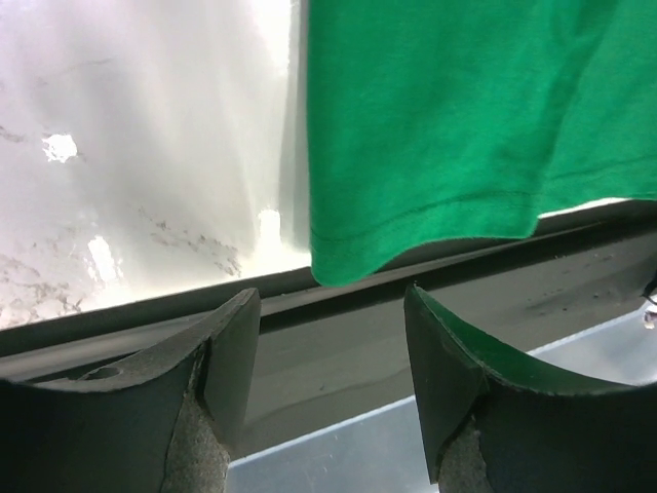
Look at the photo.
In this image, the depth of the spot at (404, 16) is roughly 0.11 m.
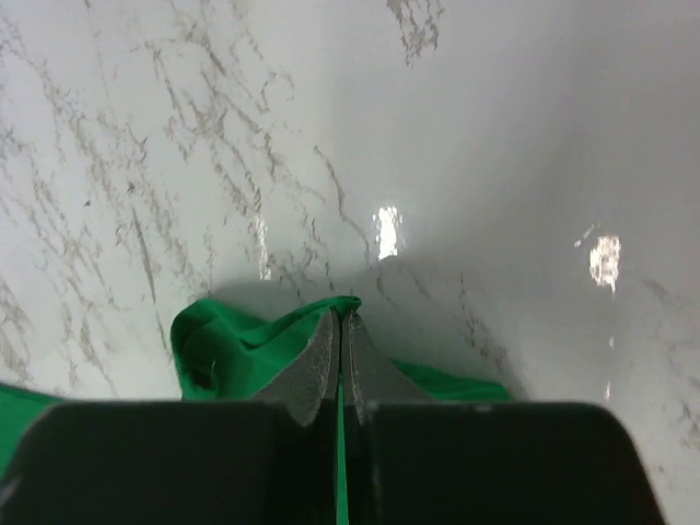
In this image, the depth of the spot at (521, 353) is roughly 0.15 m.
